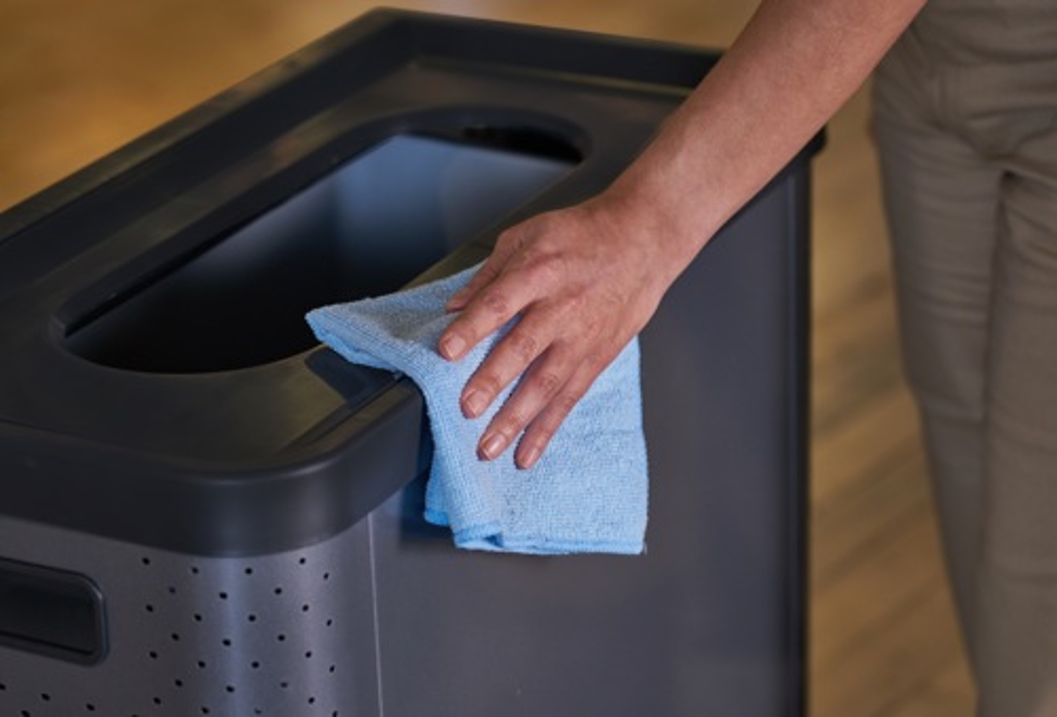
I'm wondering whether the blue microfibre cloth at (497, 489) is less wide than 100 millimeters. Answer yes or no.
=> no
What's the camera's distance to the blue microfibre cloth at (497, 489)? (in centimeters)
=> 193.8 centimeters
